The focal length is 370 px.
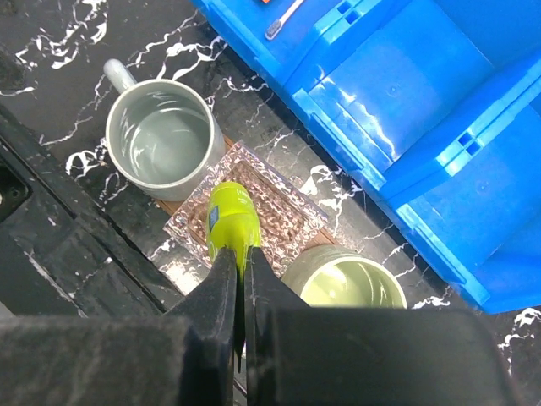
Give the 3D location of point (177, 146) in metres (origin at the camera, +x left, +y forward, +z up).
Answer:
(0.098, 0.377, 0.059)

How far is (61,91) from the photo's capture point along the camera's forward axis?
40.0 cm

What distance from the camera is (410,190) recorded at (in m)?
0.346

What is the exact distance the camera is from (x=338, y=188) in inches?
16.62

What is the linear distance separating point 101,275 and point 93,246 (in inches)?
1.31

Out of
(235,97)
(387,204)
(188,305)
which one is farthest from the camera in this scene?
(235,97)

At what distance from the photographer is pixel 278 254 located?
0.303 meters

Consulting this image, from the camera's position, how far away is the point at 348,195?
16.64 inches

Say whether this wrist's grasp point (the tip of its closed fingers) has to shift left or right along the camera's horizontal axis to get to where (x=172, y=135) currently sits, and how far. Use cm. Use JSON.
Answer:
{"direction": "left", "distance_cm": 8.5}

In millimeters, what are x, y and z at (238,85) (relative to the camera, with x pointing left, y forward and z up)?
(37, 419, 134)

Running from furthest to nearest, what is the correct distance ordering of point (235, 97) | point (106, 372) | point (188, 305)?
point (235, 97) > point (188, 305) > point (106, 372)

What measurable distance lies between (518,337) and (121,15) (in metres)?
0.586

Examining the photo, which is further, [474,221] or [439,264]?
[474,221]

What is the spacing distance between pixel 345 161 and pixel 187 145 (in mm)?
164

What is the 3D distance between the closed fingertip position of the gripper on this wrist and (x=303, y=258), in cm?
19.1

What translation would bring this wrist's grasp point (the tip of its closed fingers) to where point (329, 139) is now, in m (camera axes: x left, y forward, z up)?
(-0.076, 0.229, 0.083)

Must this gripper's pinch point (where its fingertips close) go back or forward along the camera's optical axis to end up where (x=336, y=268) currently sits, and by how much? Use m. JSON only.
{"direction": "forward", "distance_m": 0.235}

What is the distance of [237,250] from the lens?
0.479 feet

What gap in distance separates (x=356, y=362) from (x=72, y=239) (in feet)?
1.405

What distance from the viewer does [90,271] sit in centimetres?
39.2

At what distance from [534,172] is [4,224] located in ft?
1.991

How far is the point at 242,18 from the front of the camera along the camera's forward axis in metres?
0.421

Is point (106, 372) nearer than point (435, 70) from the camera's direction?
Yes

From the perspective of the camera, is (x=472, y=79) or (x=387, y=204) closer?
(x=387, y=204)

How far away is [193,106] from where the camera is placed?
338 millimetres

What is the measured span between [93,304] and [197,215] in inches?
7.47

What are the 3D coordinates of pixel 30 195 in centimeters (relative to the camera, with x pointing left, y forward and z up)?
(26.9, 39.3, 0.8)
